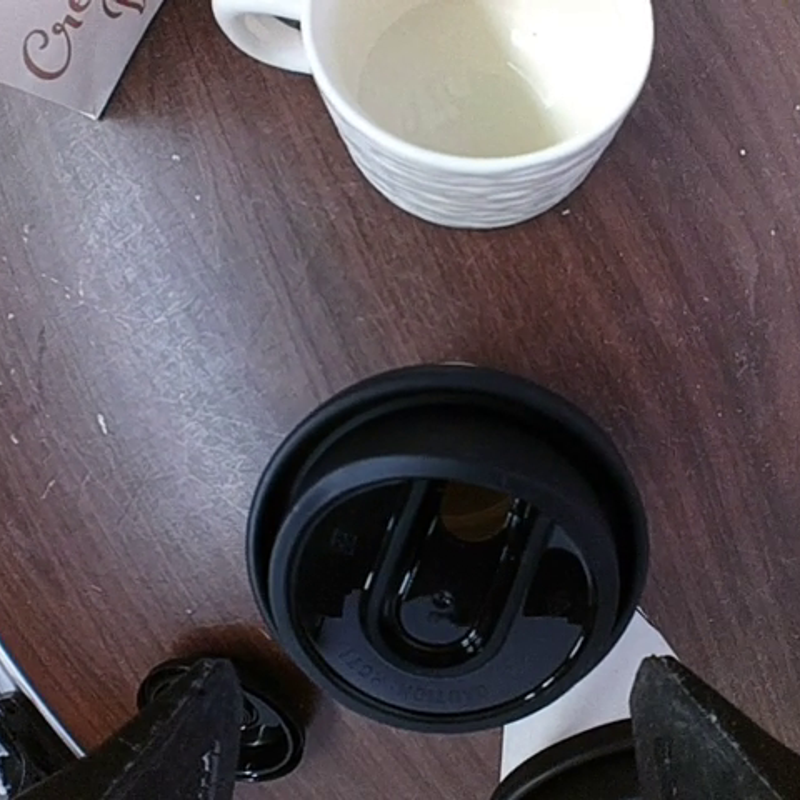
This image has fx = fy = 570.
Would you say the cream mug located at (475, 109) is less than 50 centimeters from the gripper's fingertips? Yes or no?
yes
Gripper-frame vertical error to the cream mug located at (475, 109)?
up by 10.8 centimeters
